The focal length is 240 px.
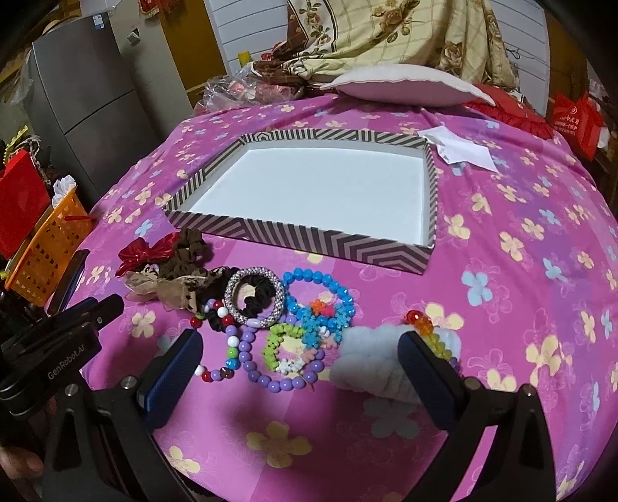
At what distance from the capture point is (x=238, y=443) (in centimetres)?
13.4

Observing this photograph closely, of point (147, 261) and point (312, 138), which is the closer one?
point (147, 261)

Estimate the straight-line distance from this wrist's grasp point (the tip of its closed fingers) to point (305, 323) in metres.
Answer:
0.038

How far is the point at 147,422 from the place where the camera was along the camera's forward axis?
0.174 feet

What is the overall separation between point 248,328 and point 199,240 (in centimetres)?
11.8

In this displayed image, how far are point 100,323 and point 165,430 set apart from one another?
0.348 ft

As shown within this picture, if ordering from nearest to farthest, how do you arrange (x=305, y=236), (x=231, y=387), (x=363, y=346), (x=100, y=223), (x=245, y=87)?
(x=363, y=346), (x=231, y=387), (x=305, y=236), (x=100, y=223), (x=245, y=87)

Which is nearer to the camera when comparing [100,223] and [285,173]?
[285,173]

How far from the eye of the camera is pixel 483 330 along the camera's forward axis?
0.145m

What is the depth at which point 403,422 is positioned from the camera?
4.89 inches

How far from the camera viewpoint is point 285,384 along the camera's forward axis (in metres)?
0.155

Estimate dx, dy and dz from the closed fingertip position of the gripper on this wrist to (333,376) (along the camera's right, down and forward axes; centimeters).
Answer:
(2.1, 3.4, 0.6)

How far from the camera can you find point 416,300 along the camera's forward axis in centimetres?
17.9

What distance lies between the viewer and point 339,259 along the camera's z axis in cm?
22.1

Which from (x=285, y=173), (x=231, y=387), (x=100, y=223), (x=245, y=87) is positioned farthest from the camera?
(x=245, y=87)

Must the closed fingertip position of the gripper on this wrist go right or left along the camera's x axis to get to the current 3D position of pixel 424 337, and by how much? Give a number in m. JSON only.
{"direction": "right", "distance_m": 0.073}

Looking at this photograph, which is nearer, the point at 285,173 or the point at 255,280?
the point at 255,280

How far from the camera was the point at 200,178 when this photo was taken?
334 mm

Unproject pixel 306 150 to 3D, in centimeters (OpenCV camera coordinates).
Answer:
(1.5, -19.4, 36.8)

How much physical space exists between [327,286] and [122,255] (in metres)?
0.288

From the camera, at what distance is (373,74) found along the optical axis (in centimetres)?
39.0

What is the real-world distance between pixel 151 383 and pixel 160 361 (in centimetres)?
1.4

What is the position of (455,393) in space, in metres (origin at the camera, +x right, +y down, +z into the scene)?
(0.053, 0.044, 0.058)

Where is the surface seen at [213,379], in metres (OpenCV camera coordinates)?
(-0.068, 0.092, 0.166)

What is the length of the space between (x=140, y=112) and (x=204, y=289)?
1500mm

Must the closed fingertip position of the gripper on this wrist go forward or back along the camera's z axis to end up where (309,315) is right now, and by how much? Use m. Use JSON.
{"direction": "forward", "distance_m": 0.039}

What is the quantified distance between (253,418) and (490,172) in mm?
448
